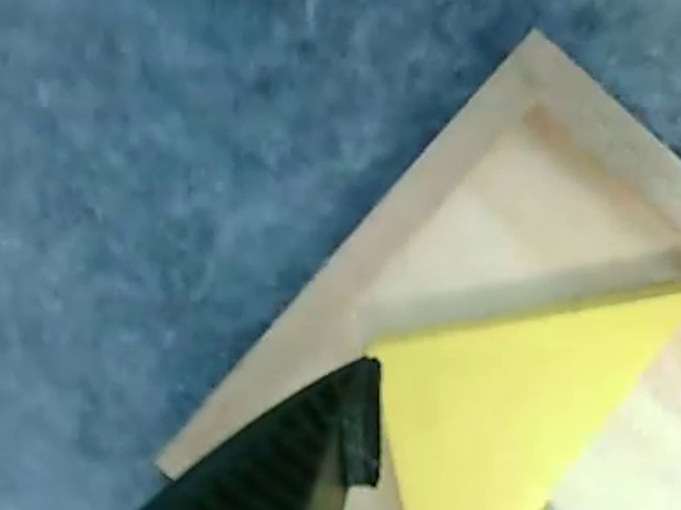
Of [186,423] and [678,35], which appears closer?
[678,35]

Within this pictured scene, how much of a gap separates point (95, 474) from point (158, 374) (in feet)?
0.091

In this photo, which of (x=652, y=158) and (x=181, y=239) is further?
(x=181, y=239)

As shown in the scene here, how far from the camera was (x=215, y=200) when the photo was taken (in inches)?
6.72

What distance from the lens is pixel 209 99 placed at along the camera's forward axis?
167 millimetres

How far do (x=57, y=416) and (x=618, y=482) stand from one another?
124 millimetres

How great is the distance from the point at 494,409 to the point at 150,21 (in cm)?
10.6

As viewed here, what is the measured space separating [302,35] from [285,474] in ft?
0.311

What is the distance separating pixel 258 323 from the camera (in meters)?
0.174

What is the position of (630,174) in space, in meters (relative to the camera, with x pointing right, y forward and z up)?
(0.057, 0.151, 0.016)

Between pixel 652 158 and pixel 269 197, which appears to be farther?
pixel 269 197

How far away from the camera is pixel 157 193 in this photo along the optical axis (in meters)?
0.172

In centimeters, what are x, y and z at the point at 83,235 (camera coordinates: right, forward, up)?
(-5.4, 17.6, 0.4)

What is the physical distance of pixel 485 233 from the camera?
16.1 cm

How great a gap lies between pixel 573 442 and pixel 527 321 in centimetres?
2.7

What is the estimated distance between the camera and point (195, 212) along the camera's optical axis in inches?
6.77

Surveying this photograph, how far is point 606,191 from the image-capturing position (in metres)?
0.156

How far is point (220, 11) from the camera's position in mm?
163

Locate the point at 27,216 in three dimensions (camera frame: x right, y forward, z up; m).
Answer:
(-0.066, 0.177, 0.008)

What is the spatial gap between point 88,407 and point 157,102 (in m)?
0.069

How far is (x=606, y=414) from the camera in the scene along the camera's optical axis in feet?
0.518
